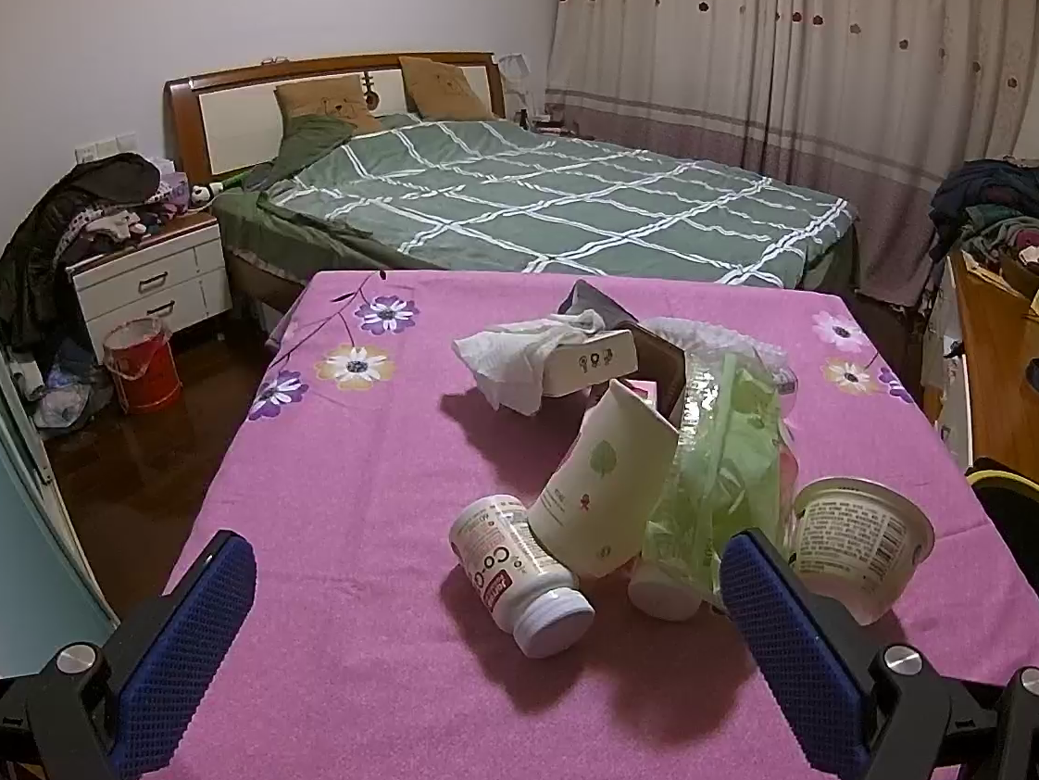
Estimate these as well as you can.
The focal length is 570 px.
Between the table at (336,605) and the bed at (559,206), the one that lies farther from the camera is the bed.
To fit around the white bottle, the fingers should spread 4.0 cm.
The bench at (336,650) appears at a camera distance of 26.8 cm.
